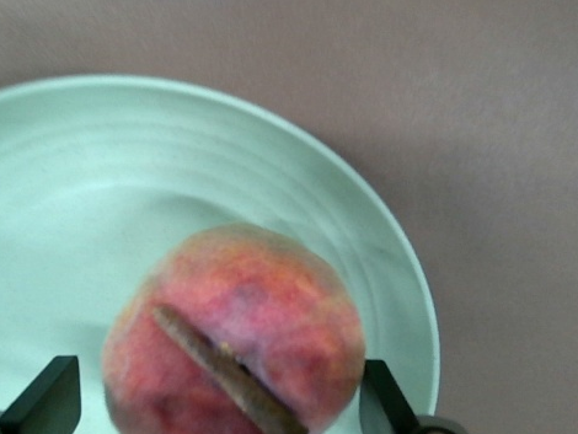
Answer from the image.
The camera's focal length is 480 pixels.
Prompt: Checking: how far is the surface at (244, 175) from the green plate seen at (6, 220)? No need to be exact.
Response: 0.09 m

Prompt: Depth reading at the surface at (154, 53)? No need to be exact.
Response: 0.16 m

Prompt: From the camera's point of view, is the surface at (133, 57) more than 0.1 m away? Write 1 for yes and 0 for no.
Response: 1

